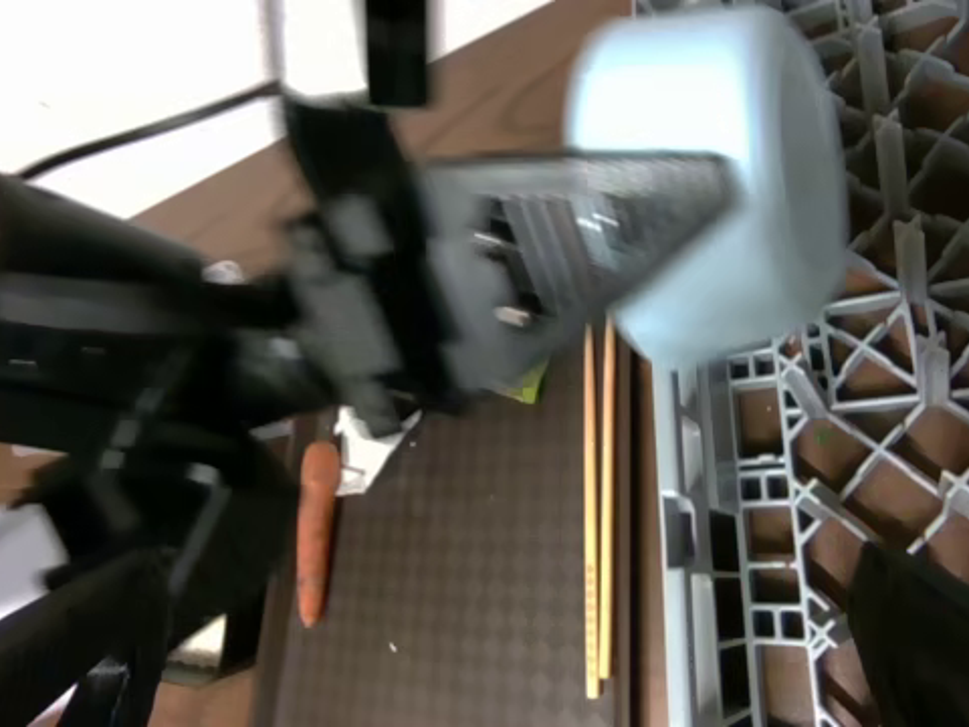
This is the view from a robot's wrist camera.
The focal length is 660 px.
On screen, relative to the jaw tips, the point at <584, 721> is lower.
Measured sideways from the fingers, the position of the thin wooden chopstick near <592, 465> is 0.045 m to the right.
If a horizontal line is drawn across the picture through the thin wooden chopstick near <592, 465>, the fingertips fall below it.
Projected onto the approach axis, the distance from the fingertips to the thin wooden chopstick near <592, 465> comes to 0.272 m.
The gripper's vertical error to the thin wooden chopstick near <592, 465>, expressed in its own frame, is 0.157 m down.
